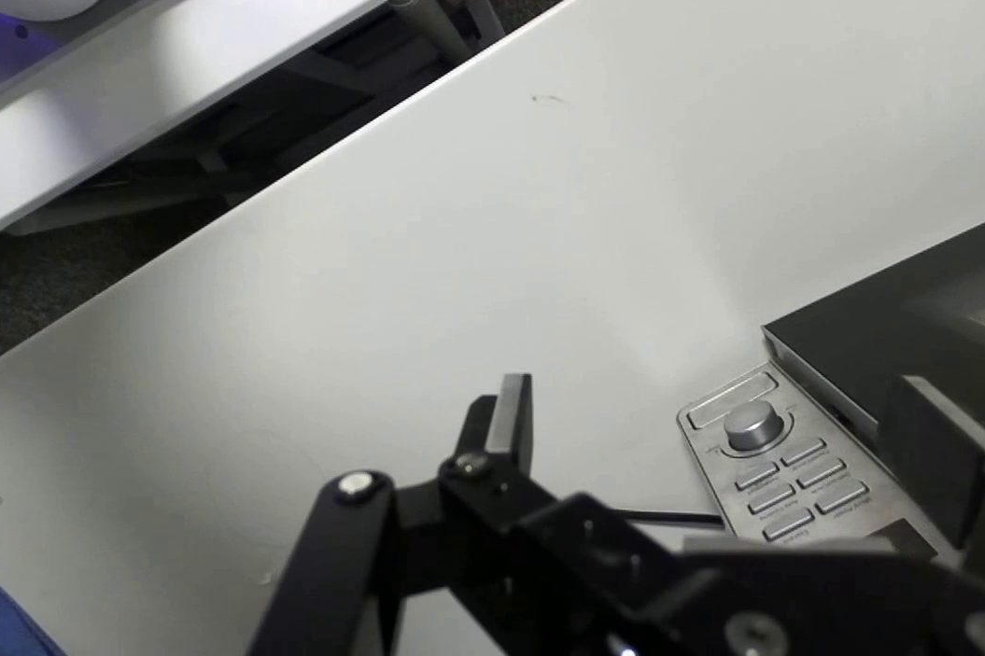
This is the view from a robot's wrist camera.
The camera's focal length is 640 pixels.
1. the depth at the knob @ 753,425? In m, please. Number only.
0.359
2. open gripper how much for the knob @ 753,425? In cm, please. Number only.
3.1
